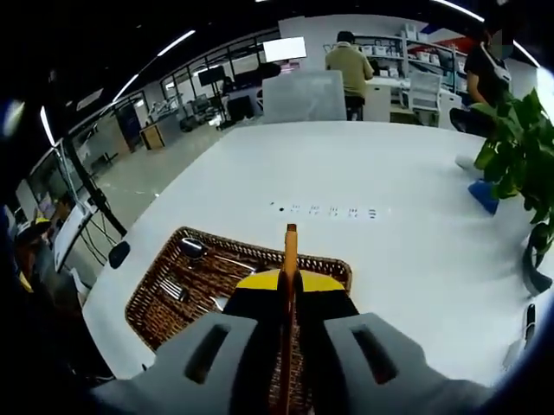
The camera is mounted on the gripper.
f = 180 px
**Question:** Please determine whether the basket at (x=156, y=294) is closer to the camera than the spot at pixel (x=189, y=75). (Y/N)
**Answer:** Y

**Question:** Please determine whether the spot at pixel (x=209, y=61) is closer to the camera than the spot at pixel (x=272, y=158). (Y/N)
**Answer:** N

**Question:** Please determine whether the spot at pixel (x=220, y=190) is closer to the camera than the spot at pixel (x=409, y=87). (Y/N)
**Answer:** Y

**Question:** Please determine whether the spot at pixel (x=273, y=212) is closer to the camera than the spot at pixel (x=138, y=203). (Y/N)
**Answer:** Y

